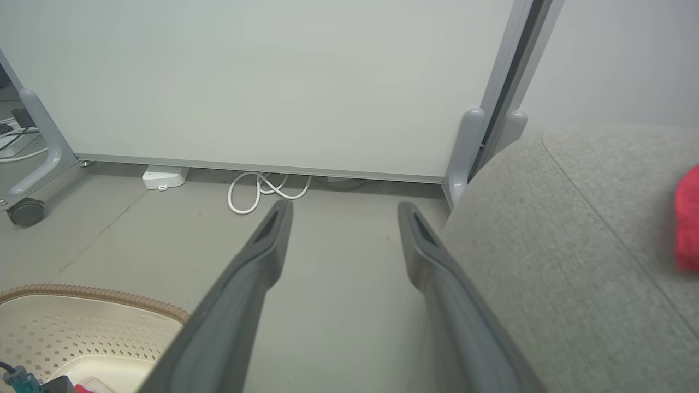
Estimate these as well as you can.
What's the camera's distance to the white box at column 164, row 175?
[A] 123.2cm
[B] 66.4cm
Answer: [B]
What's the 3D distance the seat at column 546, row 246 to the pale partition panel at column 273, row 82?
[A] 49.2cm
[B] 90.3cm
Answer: [A]
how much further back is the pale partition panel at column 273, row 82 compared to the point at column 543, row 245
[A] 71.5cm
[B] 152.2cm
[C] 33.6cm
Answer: [C]
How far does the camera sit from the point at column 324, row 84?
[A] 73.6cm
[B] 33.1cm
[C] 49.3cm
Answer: [C]
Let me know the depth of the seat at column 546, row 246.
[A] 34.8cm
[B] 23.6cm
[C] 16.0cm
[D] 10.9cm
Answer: [C]
